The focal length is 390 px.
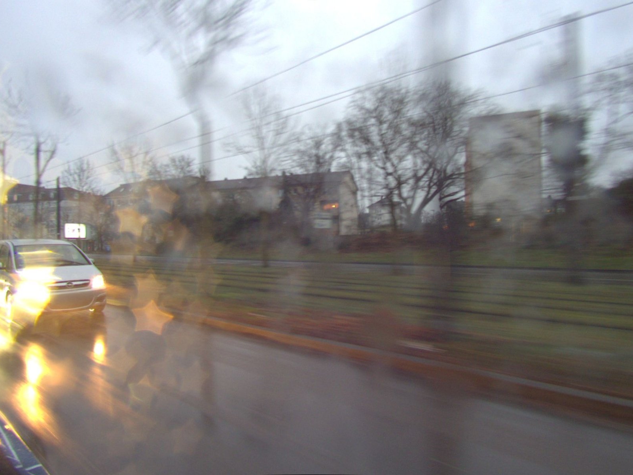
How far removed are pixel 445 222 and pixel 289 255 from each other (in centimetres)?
1364

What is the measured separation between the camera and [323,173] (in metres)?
37.4

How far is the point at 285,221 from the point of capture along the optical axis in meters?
43.9

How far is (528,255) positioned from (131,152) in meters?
29.0

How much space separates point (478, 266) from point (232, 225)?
97.1 ft

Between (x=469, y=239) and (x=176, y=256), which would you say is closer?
(x=469, y=239)

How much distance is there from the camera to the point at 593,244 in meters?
21.4

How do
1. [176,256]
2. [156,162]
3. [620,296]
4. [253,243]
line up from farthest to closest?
1. [176,256]
2. [253,243]
3. [156,162]
4. [620,296]

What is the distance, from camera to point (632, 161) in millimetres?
25737

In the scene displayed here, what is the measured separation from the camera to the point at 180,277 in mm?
16923

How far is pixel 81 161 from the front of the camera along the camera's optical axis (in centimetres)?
3761

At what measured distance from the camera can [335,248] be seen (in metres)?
32.4

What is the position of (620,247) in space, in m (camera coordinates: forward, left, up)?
(20.33, -15.58, -0.53)

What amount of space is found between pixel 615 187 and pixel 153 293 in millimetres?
24697

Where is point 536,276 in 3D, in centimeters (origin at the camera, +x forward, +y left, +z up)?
(2283, -1267, -221)

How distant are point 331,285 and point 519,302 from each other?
5773 mm

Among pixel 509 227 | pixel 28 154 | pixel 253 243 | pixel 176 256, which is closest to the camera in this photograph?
pixel 28 154

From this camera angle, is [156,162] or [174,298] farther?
[156,162]

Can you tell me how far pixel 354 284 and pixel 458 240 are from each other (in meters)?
15.8

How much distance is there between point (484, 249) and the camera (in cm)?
2460

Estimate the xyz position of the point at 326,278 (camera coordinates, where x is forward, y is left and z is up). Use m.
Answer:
(15.84, -0.40, -1.59)

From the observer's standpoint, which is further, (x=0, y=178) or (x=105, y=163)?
(x=105, y=163)

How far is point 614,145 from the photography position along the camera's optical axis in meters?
20.1
